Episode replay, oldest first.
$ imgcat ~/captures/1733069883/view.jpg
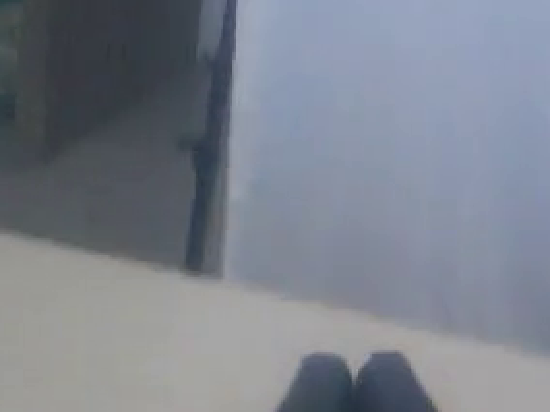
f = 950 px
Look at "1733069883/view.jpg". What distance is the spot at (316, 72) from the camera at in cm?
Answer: Relative to the camera, the spot at (316, 72) sits at a depth of 100.2 centimetres.
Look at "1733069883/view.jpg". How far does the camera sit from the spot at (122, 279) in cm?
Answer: The spot at (122, 279) appears at a camera distance of 70.0 centimetres.
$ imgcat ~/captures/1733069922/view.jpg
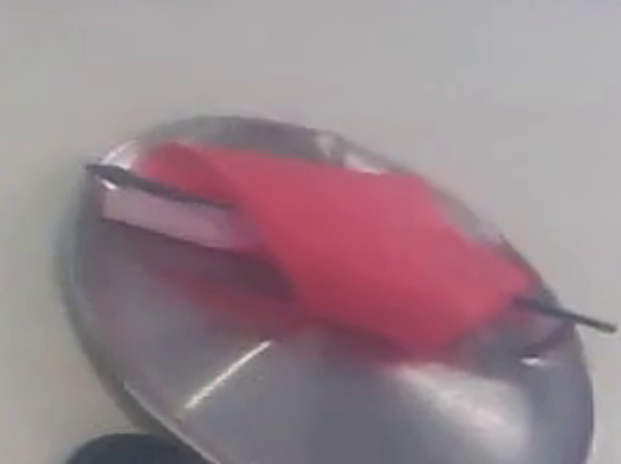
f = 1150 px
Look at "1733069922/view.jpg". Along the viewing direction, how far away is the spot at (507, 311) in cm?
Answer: The picture puts the spot at (507, 311) at a depth of 58.5 centimetres.
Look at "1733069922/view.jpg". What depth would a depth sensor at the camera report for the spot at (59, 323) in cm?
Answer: Looking through the camera, the spot at (59, 323) is about 46.9 centimetres away.
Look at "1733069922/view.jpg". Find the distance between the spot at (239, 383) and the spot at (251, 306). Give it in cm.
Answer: The straight-line distance between the spot at (239, 383) and the spot at (251, 306) is 5.2 centimetres.
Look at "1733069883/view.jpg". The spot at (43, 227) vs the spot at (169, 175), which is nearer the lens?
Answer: Depth-wise, of the spot at (43, 227) and the spot at (169, 175), the nearer is the spot at (43, 227).
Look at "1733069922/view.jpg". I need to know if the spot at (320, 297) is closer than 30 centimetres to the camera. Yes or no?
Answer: no
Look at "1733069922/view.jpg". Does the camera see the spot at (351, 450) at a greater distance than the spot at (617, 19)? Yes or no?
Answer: no
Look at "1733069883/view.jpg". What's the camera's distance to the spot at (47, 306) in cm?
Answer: The spot at (47, 306) is at a depth of 64.4 centimetres.
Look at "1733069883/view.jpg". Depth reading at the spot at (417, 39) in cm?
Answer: From where the picture was taken, the spot at (417, 39) is about 98.8 centimetres away.
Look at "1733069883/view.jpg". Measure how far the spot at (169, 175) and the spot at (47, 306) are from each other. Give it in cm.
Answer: Taking depth into account, the spot at (169, 175) and the spot at (47, 306) are 232.9 centimetres apart.
